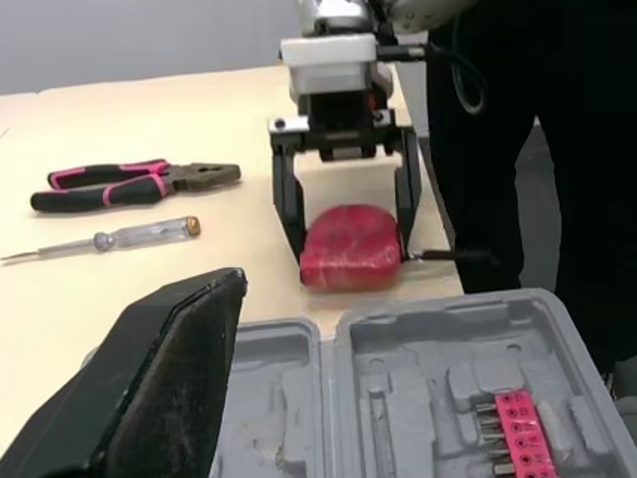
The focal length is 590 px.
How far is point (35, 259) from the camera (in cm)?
39.5
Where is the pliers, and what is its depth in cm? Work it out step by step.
Pixel: (121, 184)
Opposite edges: (34, 194), (238, 171)
Size in the image = √((238 − 34)² + (194 − 171)²) = 205 px
Actual size ≈ 15.1 cm
Distance from the camera = focal length × actual size ÷ size in the image = 590 × 15.1 ÷ 205 = 43.5 cm
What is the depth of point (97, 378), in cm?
6.2
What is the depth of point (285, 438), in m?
0.258
